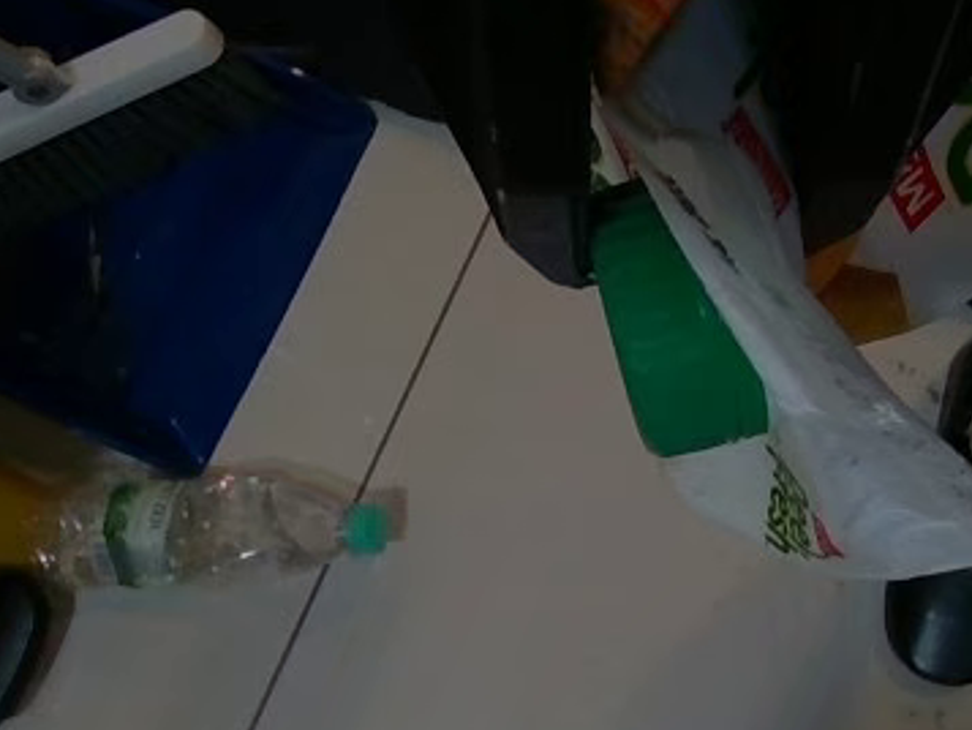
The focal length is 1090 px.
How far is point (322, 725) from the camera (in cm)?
61.4
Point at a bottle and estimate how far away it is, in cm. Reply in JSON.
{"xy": [151, 532], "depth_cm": 60.0}
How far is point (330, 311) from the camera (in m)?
0.673
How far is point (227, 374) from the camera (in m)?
0.668
